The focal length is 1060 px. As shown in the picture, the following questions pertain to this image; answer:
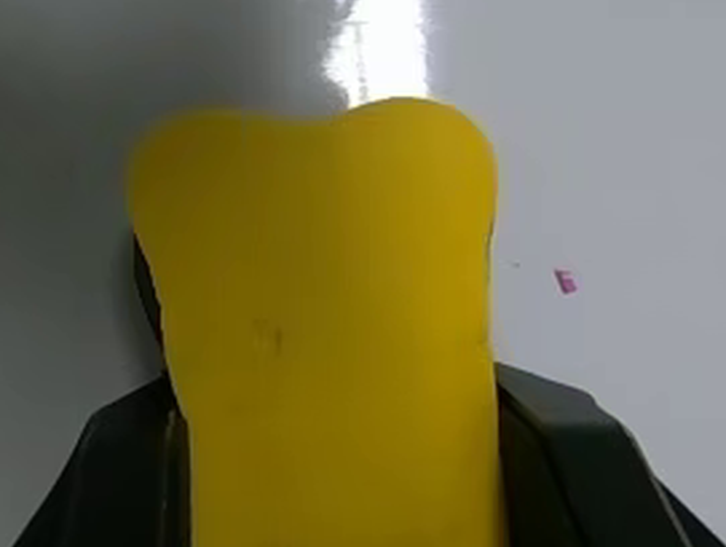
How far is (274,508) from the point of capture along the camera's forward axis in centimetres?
8.2

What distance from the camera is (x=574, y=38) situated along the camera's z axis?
0.129 meters

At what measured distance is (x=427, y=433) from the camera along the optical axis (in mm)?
86

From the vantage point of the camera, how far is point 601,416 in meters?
0.087

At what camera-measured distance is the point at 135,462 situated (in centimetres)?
7.8

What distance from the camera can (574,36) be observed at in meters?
0.129

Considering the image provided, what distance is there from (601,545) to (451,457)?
0.017 metres

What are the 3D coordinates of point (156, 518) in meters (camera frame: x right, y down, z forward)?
(-0.014, 0.017, 0.072)

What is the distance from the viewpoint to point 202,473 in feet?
0.273

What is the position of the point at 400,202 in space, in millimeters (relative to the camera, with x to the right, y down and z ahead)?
(3, -6, 93)

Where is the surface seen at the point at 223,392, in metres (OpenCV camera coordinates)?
(-0.012, 0.010, 0.086)

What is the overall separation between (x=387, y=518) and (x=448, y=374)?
0.013 m

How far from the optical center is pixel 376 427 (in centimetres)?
8.6

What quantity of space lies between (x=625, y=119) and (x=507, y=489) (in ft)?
0.186

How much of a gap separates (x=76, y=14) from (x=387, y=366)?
5.9cm

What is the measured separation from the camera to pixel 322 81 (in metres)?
0.122
